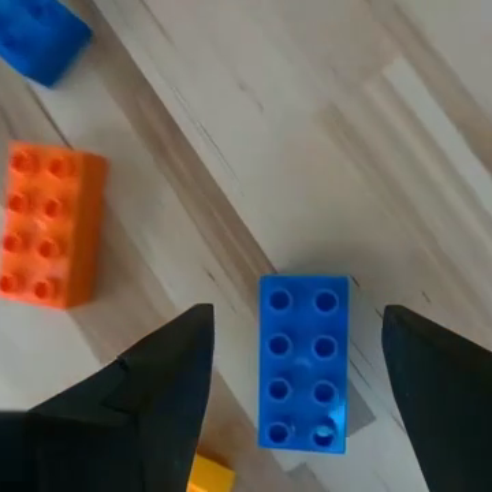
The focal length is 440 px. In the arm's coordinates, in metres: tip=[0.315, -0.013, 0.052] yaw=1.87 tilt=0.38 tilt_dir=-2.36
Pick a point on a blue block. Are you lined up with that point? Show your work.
Blue block: pixel (302, 358)
Going straight down, the gripper lands at: (318, 304)
Offset right in the image ≈ -0.005 m
Offset up in the image ≈ -0.019 m
Image right, in the arm's axes = (cos(yaw), sin(yaw)) = (cos(1.87), sin(1.87)) = (-0.295, 0.956)
Image up, in the arm's axes = (-sin(yaw), cos(yaw)) = (-0.956, -0.295)
Move = offset right × image right + offset up × image up = -0.005 × (-0.295, 0.956) + (-0.019) × (-0.956, -0.295) = (0.020, 0.001) m
New position = tip + move = (0.315, -0.013) + (0.020, 0.001) = (0.335, -0.012) m
Length of the move = √(0.020² + 0.001²) = 0.02002 m
Lined up (within 0.02 m)? 0.02002 ≥ 0.02, so no
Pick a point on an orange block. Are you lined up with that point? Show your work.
Orange block: pixel (49, 224)
Going straight down, the gripper lands at: (318, 304)
Offset right in the image ≈ -0.102 m
Offset up in the image ≈ 0.028 m
Image right, in the arm's axes = (cos(yaw), sin(yaw)) = (cos(1.87), sin(1.87)) = (-0.295, 0.956)
Image up, in the arm's axes = (-sin(yaw), cos(yaw)) = (-0.956, -0.295)
Move = offset right × image right + offset up × image up = -0.102 × (-0.295, 0.956) + 0.028 × (-0.956, -0.295) = (0.003, -0.106) m
New position = tip + move = (0.315, -0.013) + (0.003, -0.106) = (0.318, -0.119) m
Length of the move = √(0.003² + (-0.106)²) = 0.106 m
Lined up (within 0.02 m)? 0.106 ≥ 0.02, so no
